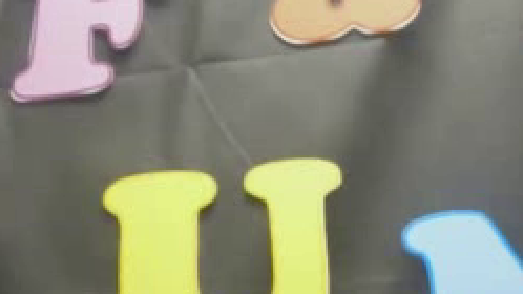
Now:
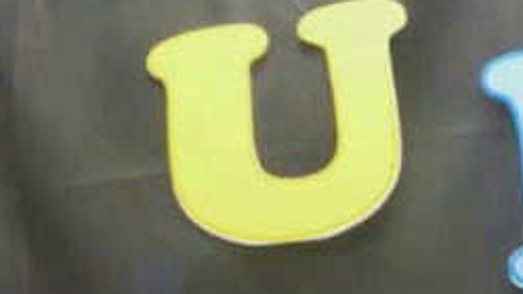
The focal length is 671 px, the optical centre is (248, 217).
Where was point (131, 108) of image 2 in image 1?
[85, 238]
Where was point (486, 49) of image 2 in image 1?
[409, 209]
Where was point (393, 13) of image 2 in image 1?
[330, 173]
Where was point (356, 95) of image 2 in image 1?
[291, 247]
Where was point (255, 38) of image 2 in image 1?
[204, 186]
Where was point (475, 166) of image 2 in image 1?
out of view
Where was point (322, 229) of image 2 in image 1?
out of view
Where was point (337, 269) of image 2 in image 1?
out of view
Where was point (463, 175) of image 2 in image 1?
out of view
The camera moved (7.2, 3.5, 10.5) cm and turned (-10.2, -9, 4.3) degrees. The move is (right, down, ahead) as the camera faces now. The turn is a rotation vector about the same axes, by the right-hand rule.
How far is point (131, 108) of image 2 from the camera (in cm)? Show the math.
Same point in image 1: (85, 238)
Lens distortion: too large to triangulate
Estimated depth ≈ 91.7 cm
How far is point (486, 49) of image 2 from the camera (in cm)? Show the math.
Same point in image 1: (409, 209)
Lens distortion: too large to triangulate
Estimated depth ≈ 80.6 cm
